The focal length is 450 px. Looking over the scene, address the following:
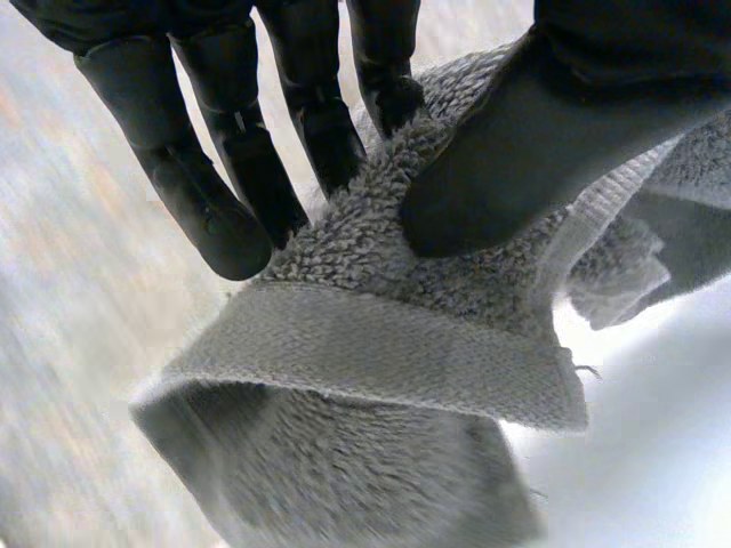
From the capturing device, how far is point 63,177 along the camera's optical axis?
507 millimetres

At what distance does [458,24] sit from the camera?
0.67 meters

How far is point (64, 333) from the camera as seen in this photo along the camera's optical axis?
504mm

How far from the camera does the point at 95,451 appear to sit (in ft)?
1.67

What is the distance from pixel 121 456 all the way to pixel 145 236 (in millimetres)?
257

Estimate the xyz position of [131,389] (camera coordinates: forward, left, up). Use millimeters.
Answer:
(520, 274, -131)

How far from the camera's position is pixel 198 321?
54.3cm

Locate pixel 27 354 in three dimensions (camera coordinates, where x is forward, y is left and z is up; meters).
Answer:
(0.493, 0.376, -0.085)

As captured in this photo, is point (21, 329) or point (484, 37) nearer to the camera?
point (21, 329)

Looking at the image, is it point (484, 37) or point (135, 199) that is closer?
point (135, 199)

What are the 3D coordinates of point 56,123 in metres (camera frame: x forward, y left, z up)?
(0.504, 0.352, 0.175)

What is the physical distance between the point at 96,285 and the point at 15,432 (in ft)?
0.58

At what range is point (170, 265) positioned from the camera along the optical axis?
53.6 cm

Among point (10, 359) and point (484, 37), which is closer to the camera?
point (10, 359)

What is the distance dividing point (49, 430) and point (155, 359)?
5.23 inches

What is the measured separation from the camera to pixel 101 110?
518 mm

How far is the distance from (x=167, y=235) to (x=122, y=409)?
209 mm

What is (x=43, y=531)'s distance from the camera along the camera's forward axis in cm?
49.1

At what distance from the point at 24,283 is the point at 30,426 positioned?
158mm

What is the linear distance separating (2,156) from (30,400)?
0.27 metres

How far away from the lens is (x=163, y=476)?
1.727ft
